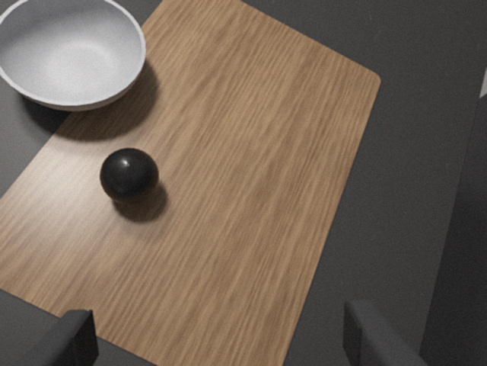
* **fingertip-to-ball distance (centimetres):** 15
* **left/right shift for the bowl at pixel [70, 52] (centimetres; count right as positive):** -14
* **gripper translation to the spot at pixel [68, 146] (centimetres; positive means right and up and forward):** [-13, 5, 17]
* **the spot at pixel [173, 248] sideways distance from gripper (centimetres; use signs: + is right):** -4
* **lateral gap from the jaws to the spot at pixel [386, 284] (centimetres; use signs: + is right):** 13
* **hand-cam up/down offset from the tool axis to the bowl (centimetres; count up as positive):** 12
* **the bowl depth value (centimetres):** 31
